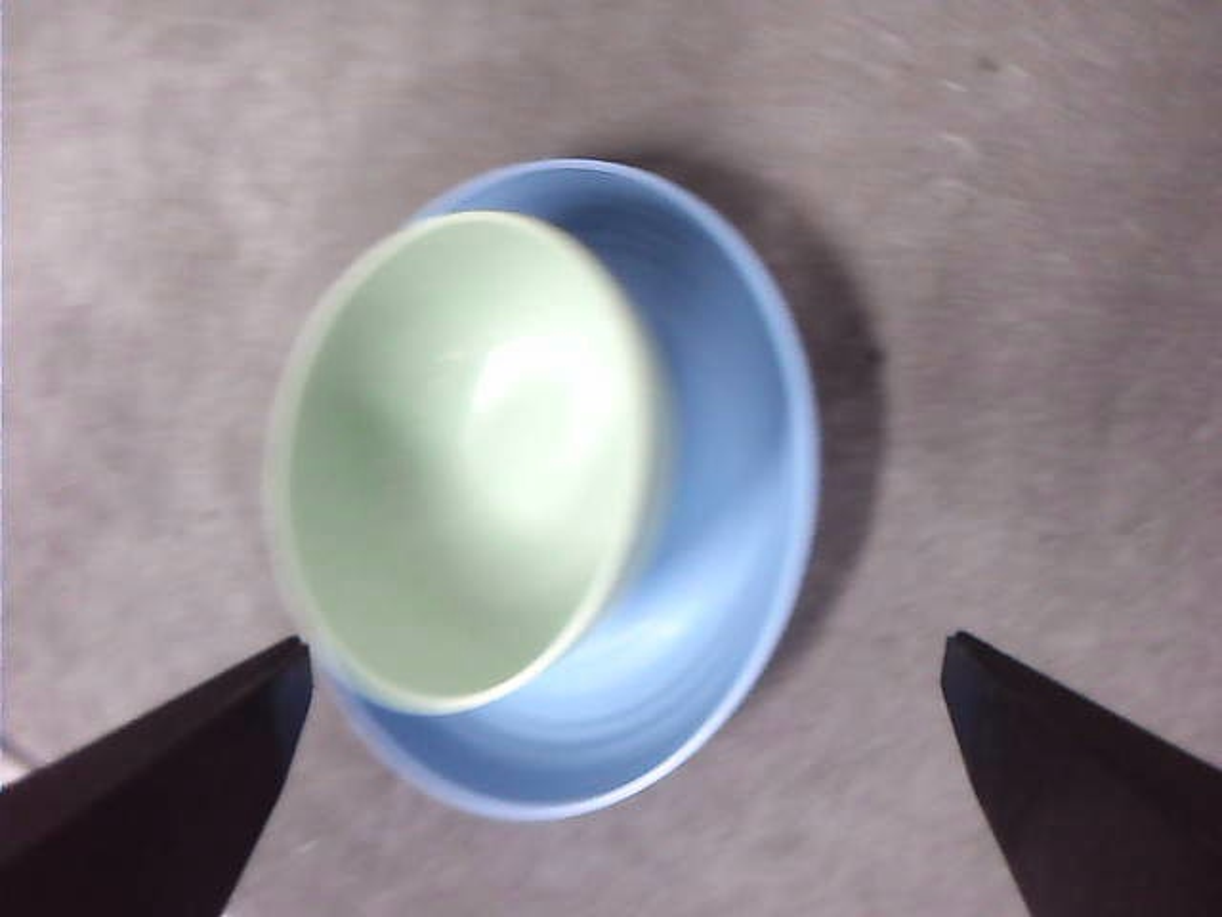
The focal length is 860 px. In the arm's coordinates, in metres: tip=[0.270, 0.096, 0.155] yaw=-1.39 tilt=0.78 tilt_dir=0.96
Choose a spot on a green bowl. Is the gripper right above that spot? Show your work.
Green bowl: at (464, 449)
Going straight down, the gripper lands at: (907, 632)
Offset right in the image ≈ -0.146 m
Offset up in the image ≈ 0.058 m
Image right, in the arm's axes = (cos(yaw), sin(yaw)) = (cos(-1.39), sin(-1.39)) = (0.180, -0.984)
Image up, in the arm's axes = (-sin(yaw), cos(yaw)) = (0.984, 0.180)
Move = offset right · image right + offset up · image up = -0.146 · (0.180, -0.984) + 0.058 · (0.984, 0.180) = (0.031, 0.154) m
Target = tip + move = (0.270, 0.096) + (0.031, 0.154) = (0.301, 0.250) m
Length of the move = √(0.031² + 0.154²) = 0.157 m
Lined up (within 0.02 m)? 0.157 ≥ 0.02, so no
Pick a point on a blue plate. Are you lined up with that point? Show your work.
Blue plate: at (638, 696)
Going straight down, the gripper lands at: (907, 632)
Offset right in the image ≈ -0.081 m
Offset up in the image ≈ -0.022 m
Image right, in the arm's axes = (cos(yaw), sin(yaw)) = (cos(-1.39), sin(-1.39)) = (0.180, -0.984)
Image up, in the arm's axes = (-sin(yaw), cos(yaw)) = (0.984, 0.180)
Move = offset right · image right + offset up · image up = -0.081 · (0.180, -0.984) + (-0.022) · (0.984, 0.180) = (-0.036, 0.076) m
Target = tip + move = (0.270, 0.096) + (-0.036, 0.076) = (0.234, 0.172) m
Length of the move = √((-0.036)² + 0.076²) = 0.084 m
Lined up (within 0.02 m)? 0.084 ≥ 0.02, so no
